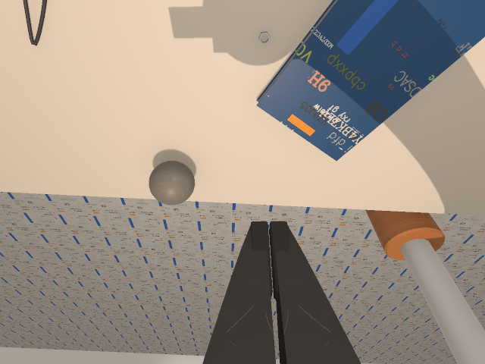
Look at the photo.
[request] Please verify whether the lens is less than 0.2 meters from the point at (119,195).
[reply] no
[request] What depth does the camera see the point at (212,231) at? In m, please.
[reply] 1.80
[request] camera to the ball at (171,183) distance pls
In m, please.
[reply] 0.29
